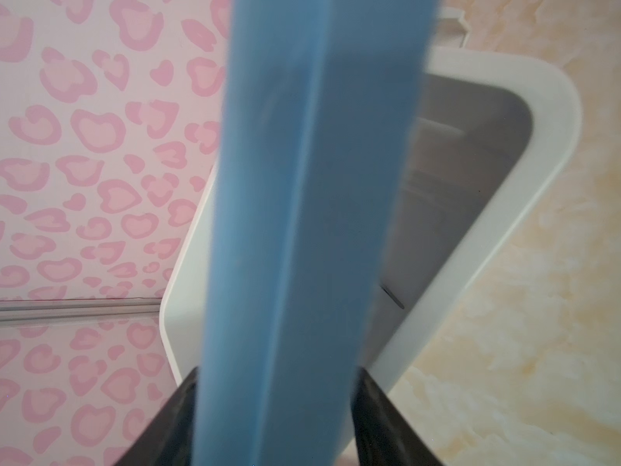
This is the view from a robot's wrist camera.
How far are the spot at column 188, row 94 and the spot at column 437, row 301 from each other? Give it in centimeters. Just the number. Answer: 46.5
Is the spot at column 464, row 83 less than 6.5 cm out from the lens? Answer yes or no. Answer: no
Camera distance of the spot at column 188, row 94? Give it in centimeters. Just the number. Answer: 41.8
How far off is the spot at column 464, row 83 from the spot at column 544, row 395? Give it in centimeters. Just the number. Answer: 24.0
the depth at the spot at column 544, row 395? Give it in centimeters. Just the number. Answer: 23.4
Can you measure the spot at column 504, row 321 to the spot at column 490, row 233? Give it in centimeters. Just the number. Answer: 18.0
